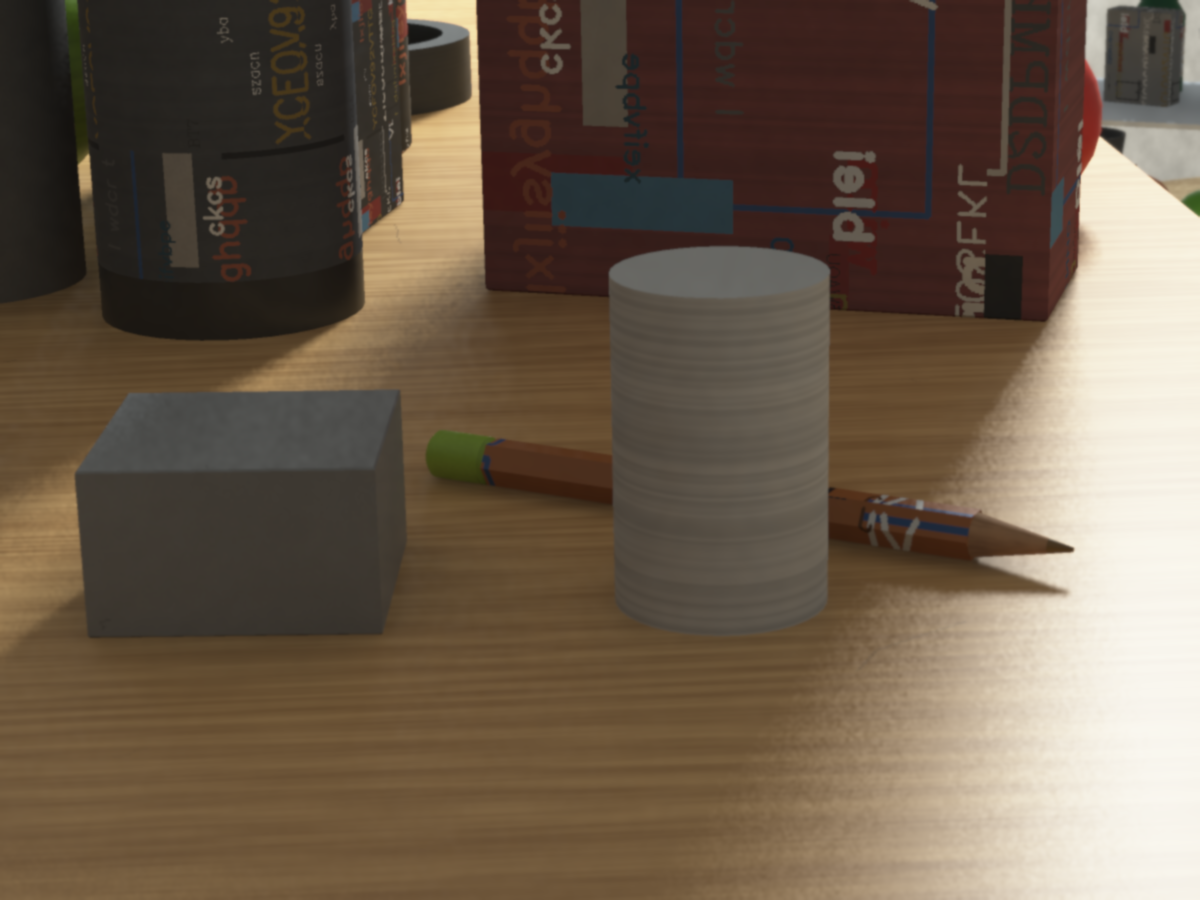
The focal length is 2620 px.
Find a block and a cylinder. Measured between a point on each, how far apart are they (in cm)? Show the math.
Block: at (243, 514), depth ≈ 45.6 cm
Cylinder: at (720, 438), depth ≈ 44.8 cm
Offset across the image ≈ 8.4 cm
Depth offset = 45.6 - 44.8 = 0.8 cm
Distance = sqrt(offset across the image^2 + depth offset^2) = sqrt(8.4^2 + 0.8^2) = 8.4 cm
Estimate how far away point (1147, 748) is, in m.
0.410
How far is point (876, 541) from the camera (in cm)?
49.9
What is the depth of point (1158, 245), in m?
0.738
